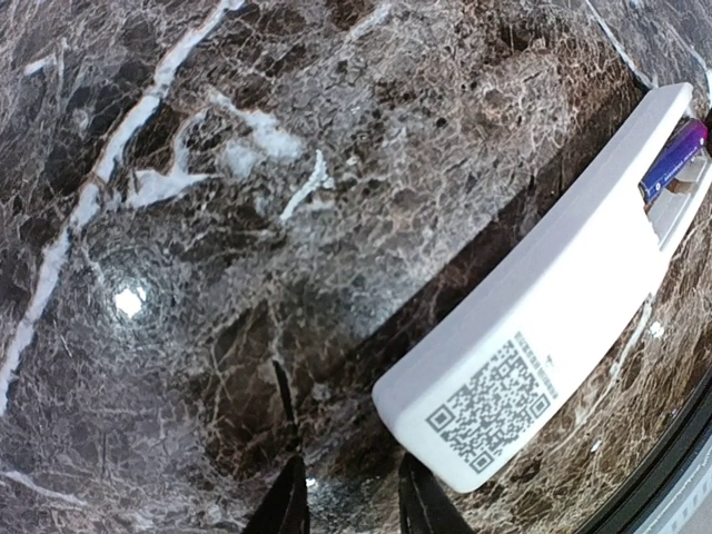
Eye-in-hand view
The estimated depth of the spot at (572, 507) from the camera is 11.8 cm.
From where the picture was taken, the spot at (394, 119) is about 8.9 cm away.
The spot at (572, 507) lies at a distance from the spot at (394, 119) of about 16.2 cm.
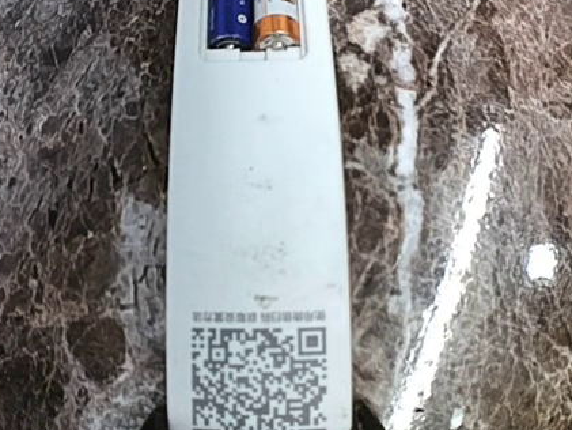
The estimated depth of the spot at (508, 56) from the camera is 12.1 cm.
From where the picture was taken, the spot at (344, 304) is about 8.7 cm away.
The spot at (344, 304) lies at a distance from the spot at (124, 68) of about 8.6 cm.
